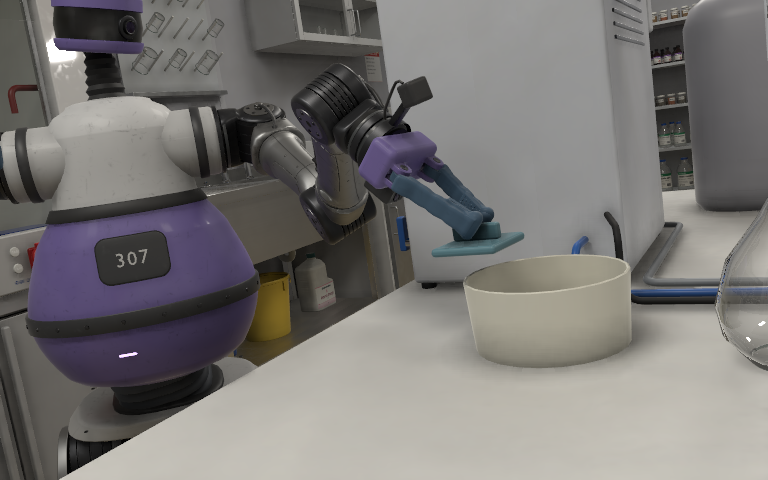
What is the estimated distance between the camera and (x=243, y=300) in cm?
130.0

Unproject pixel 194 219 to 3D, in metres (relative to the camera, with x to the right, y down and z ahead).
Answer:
(-0.335, -0.036, 1.243)

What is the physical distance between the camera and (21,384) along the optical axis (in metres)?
1.574

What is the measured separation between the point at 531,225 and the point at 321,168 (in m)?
0.281

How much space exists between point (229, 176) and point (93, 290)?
95.49 inches

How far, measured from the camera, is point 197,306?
1.216m

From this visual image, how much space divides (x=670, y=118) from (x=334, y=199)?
20.626 ft

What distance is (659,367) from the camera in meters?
0.592

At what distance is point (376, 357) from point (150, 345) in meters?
0.614

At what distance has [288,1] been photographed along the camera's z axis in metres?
3.598

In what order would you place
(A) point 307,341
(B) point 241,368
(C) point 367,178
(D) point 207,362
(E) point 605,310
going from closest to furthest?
(E) point 605,310 < (C) point 367,178 < (A) point 307,341 < (D) point 207,362 < (B) point 241,368

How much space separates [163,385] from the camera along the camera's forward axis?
4.473 feet

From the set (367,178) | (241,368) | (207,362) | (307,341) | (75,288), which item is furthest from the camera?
(241,368)

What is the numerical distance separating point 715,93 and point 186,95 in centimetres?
254.5

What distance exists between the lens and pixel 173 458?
1.805 feet

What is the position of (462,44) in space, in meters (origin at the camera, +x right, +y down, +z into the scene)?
(0.101, -0.252, 0.907)

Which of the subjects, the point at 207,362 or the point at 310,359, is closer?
the point at 310,359

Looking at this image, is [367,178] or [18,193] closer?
[367,178]

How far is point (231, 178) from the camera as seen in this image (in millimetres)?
3555

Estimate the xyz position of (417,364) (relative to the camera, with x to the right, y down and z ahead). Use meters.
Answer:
(0.033, 0.122, 0.688)

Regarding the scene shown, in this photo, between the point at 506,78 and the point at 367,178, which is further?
the point at 506,78

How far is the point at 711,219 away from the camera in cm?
122.0

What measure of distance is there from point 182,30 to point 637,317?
119.89 inches
